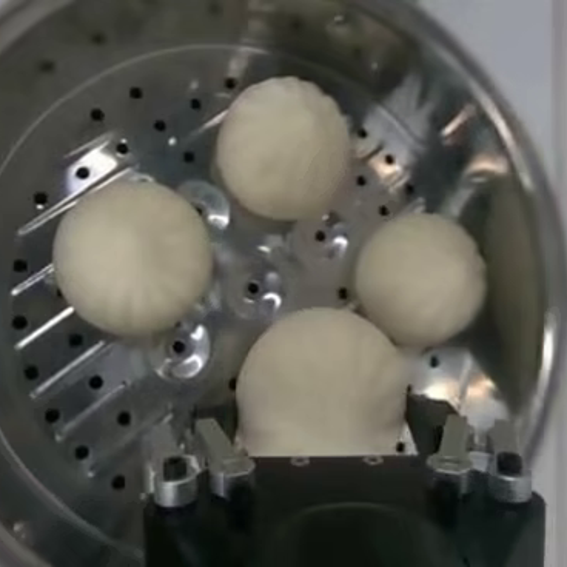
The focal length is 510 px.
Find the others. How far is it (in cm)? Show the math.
Position in the image: (282, 147)
Endpoints: (250, 210), (318, 88)
Size in the image = √((318 − 250)² + (210 − 88)²) = 140 px
Actual size ≈ 7.0 cm
Distance from the camera = focal length × actual size ÷ size in the image = 510 × 7.0 ÷ 140 = 25.5 cm
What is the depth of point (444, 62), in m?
0.26
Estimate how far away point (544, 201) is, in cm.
25.7
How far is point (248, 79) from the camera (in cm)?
29.5
